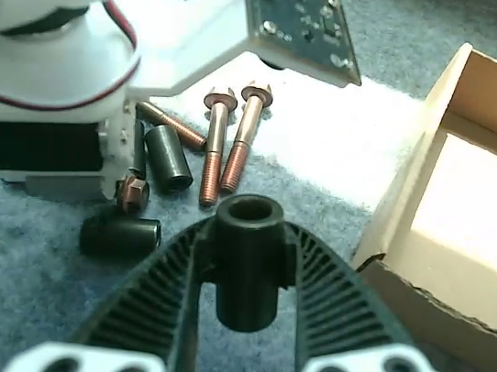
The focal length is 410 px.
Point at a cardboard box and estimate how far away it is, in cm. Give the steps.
Location: (456, 247)
Edges: (452, 60), (452, 354)
Apparent span = 354 - 60 = 294 px
Real span ≈ 15.2 cm
Depth = focal length × real span / apparent span = 410 × 15.2 / 294 = 21.2 cm
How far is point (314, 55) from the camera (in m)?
0.12
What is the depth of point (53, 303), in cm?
18.2
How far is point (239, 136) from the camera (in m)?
0.23
